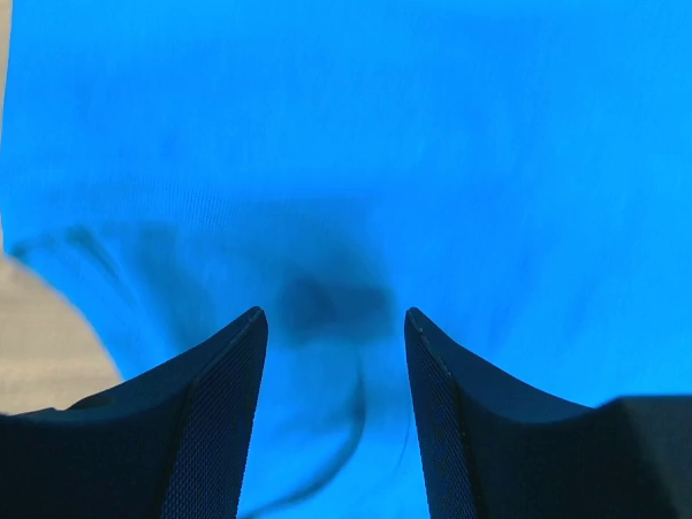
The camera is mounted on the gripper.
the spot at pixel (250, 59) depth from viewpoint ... 14 cm
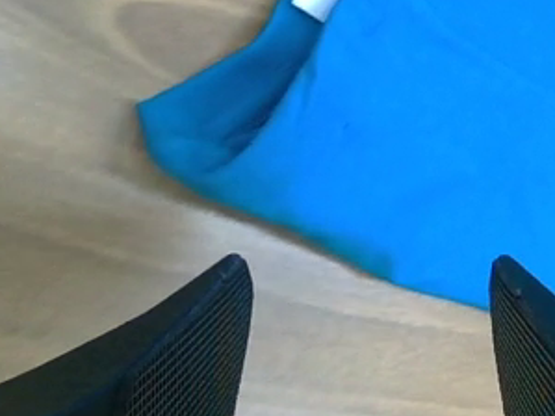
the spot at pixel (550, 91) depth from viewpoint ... 27 cm
